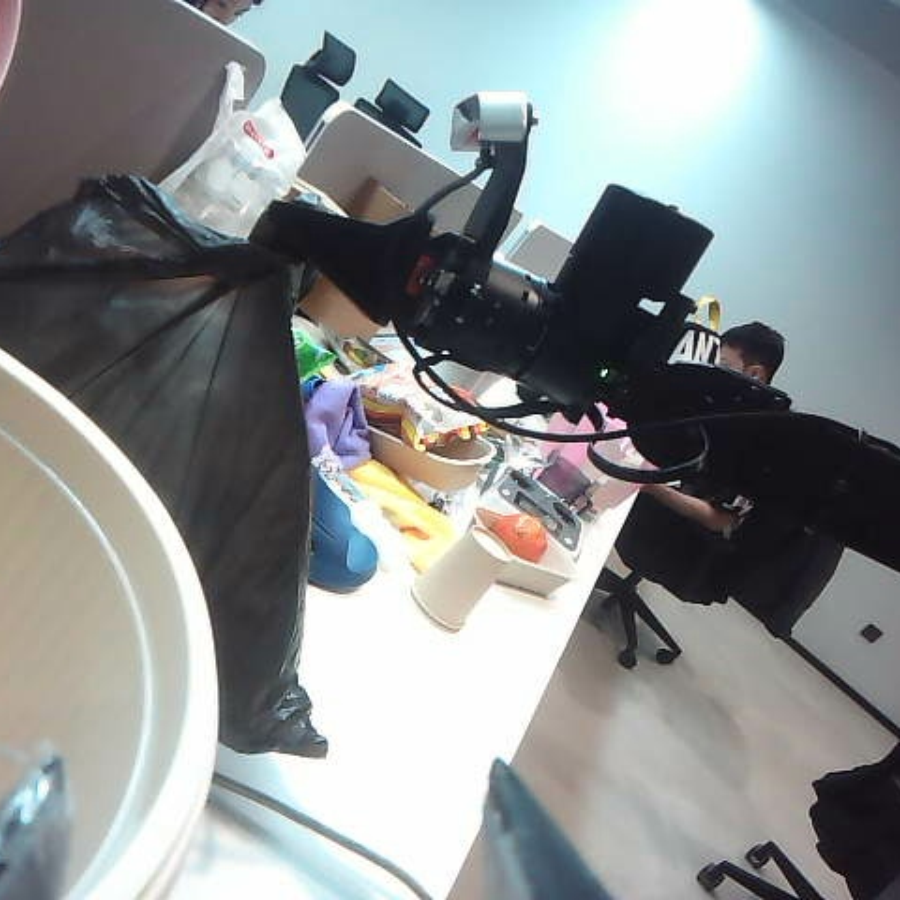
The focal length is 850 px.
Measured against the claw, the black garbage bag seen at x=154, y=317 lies left.
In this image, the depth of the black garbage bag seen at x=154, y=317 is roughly 46.4 cm.
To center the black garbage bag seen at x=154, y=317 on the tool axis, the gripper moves 10.4 cm to the left and 8.1 cm down.
